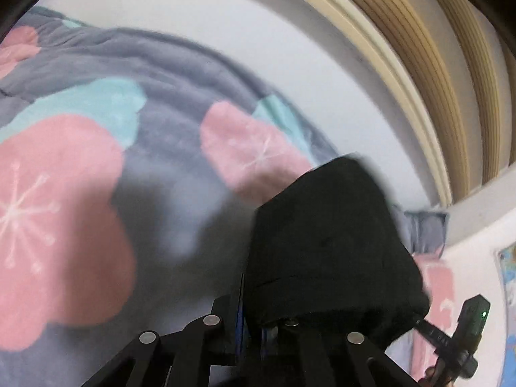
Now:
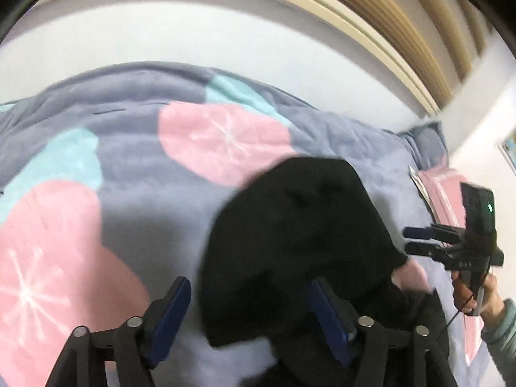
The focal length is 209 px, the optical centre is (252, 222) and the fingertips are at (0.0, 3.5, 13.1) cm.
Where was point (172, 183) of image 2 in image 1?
[195, 176]
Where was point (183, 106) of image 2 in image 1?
[233, 109]
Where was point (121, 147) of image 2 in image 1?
[163, 120]
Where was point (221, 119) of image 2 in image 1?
[261, 137]
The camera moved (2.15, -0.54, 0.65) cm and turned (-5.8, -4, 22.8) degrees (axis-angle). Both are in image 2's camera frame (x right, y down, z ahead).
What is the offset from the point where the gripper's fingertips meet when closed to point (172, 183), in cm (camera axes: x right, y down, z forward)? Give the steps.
Same point in image 1: (195, 176)
Lens distortion: too large to triangulate
Estimated depth: about 21.4 cm
Right of the camera: about -8.8 cm
Down from the camera: about -4.3 cm
From the fingertips = (right, down, depth) - fingertips = (-8.8, -4.3, 21.4) - (0.0, 3.5, 13.1) = (-8.8, -7.8, 8.3) cm
Between the fingers? no
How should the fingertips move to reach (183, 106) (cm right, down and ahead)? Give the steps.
Same point in image 1: (233, 109)
Lens distortion: too large to triangulate
Estimated depth: about 26.6 cm
Right of the camera: about -10.3 cm
Down from the camera: about -17.4 cm
From the fingertips = (right, down, depth) - fingertips = (-10.3, -17.4, 26.6) - (0.0, 3.5, 13.1) = (-10.3, -20.9, 13.5) cm
Between the fingers? no
